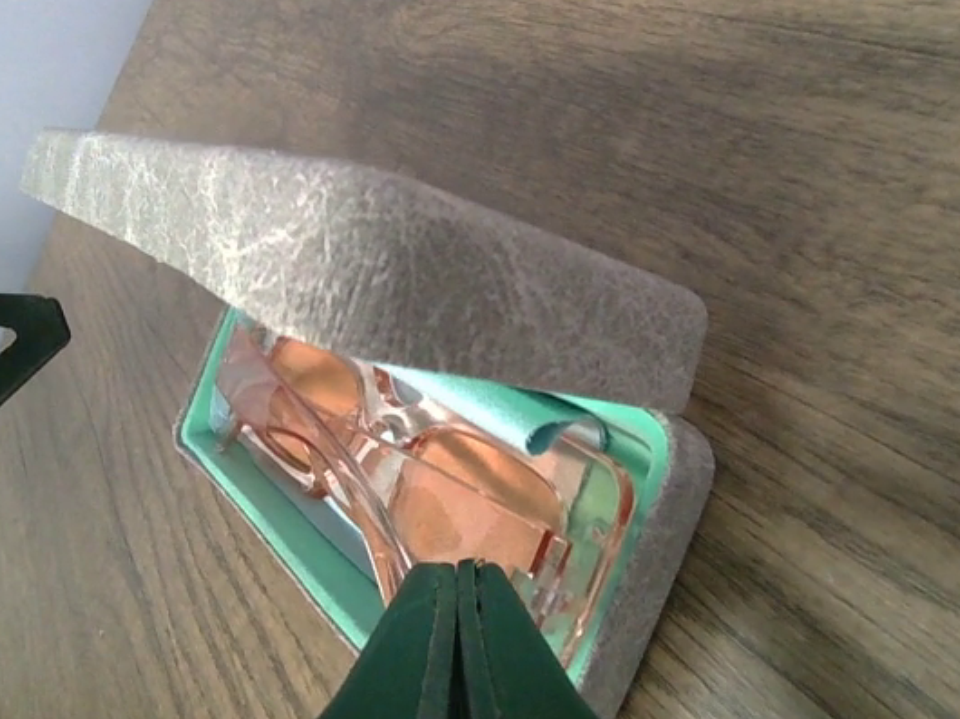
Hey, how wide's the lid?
0.7 in.
